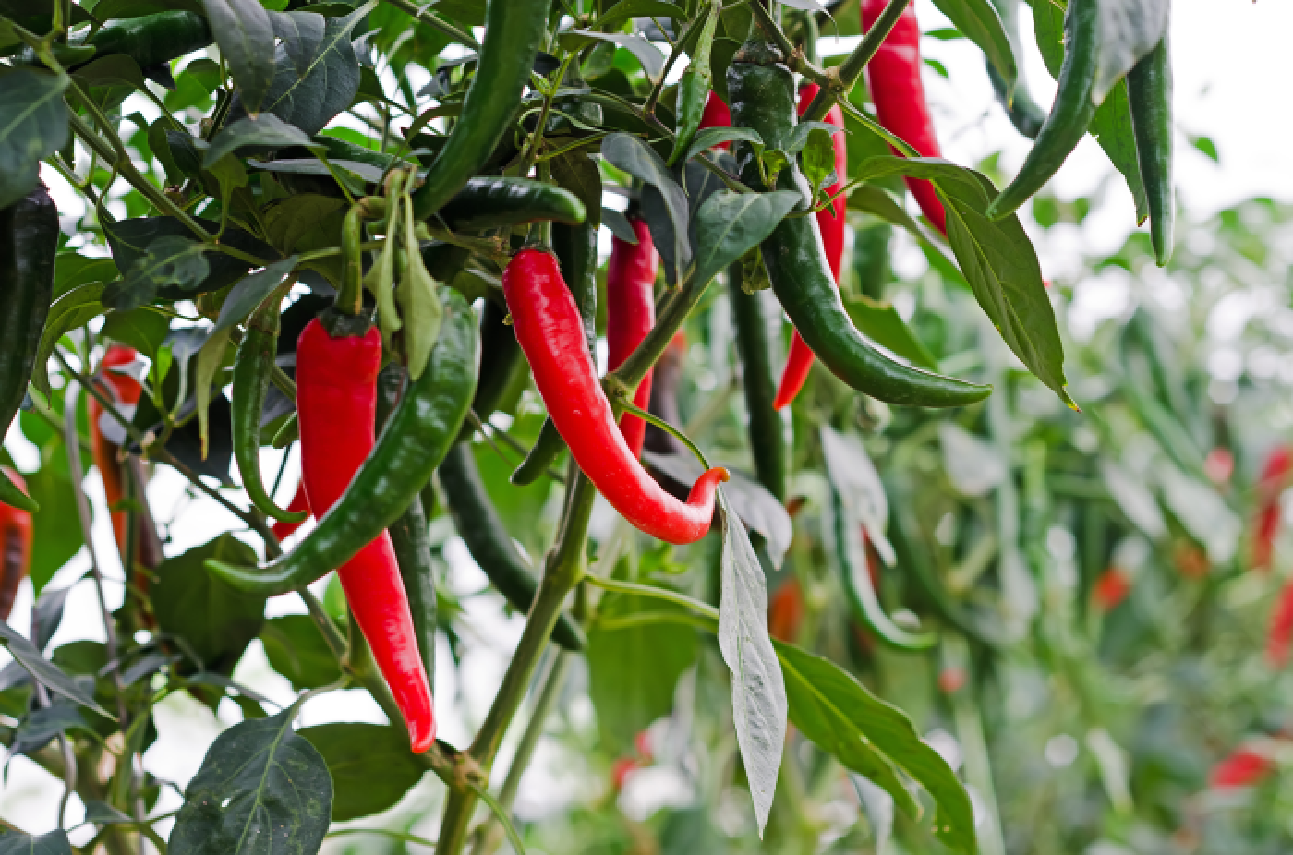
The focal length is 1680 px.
1. the depth at the hanging pepper at (809, 255)?
The hanging pepper at (809, 255) sits about 0.487 m away.
2. Would the curved red chili pepper at (329, 479) be more than 0.29 m from the camera in this shot? Write 1 for yes and 0 for no.
1
3. Please report the distance between the lens and the green leaf at (749, 662).
It's roughly 0.487 m from the lens.
4. Camera-to-surface at (48, 6) range?
I'd estimate 0.459 m.
5. Roughly how far is the green leaf at (749, 662) from the hanging pepper at (809, 255) in the actual scene?
They're about 0.119 m apart.
6. Estimate the distance between the camera and the surface at (1092, 65).
About 0.424 m.
7. In the actual world, the surface at (1092, 65) is how far from the curved red chili pepper at (329, 479)?
approx 0.231 m
